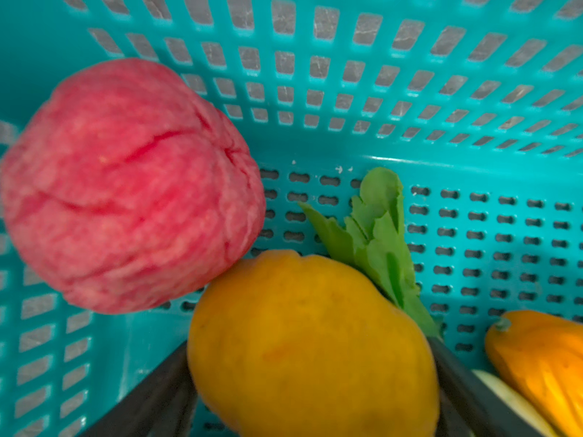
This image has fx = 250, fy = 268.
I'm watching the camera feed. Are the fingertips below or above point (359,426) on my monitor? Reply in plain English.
In the frame, the fingertips are above point (359,426).
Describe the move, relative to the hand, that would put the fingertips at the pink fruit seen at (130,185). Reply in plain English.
The move is 40 mm to the left, 68 mm up and 8 mm back.
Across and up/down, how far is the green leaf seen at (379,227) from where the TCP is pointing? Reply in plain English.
Shift 34 mm to the right and 35 mm up.
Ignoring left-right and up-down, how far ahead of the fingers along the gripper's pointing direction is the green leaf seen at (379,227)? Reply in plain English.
32 mm more.
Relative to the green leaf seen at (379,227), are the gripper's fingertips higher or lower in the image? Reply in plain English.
The gripper's fingertips are lower in the image.
